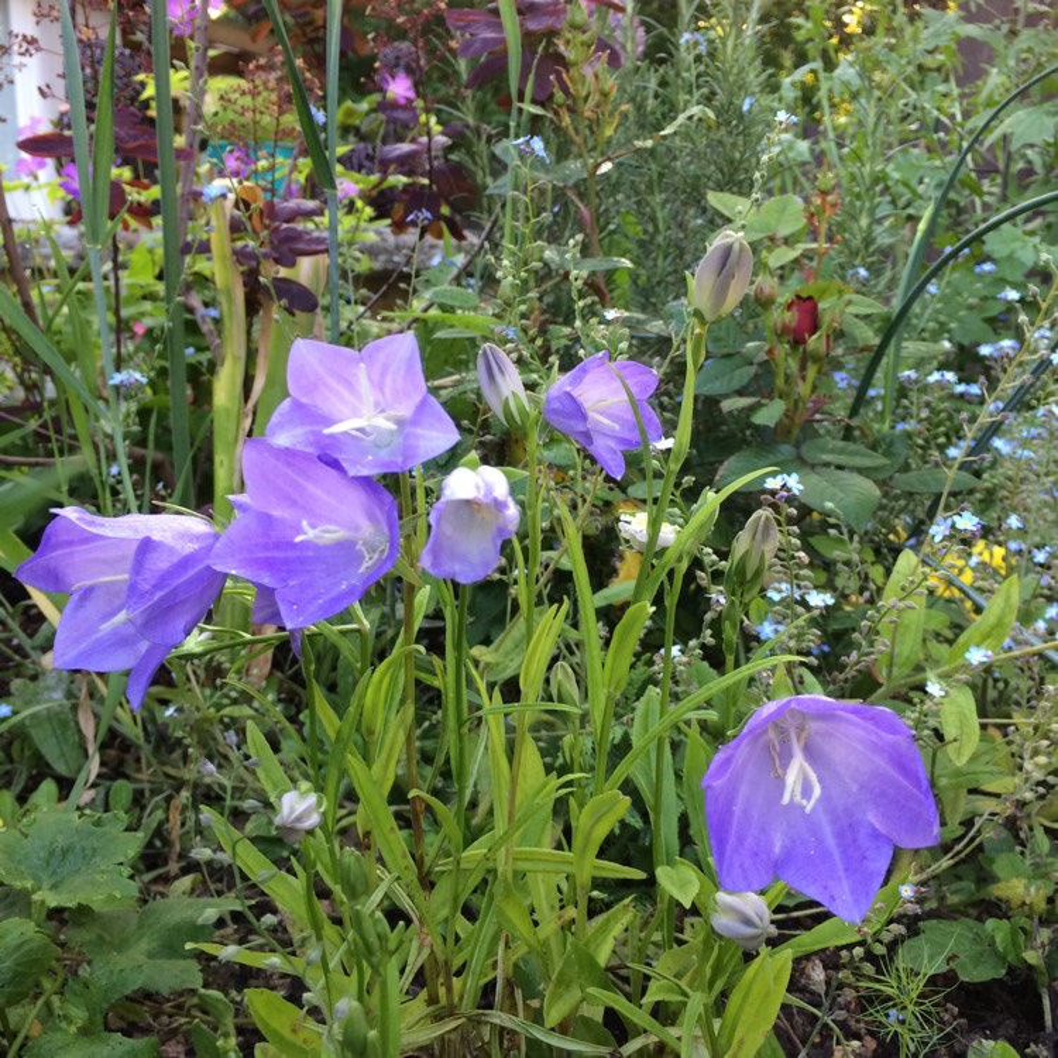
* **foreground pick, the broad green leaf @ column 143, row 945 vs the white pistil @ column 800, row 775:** the white pistil
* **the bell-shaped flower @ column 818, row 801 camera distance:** 0.326 m
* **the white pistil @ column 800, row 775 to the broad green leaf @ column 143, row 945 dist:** 0.202 m
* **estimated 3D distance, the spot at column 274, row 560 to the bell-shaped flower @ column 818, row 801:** 0.118 m
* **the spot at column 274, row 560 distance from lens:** 0.307 m
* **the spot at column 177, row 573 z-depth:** 0.310 m
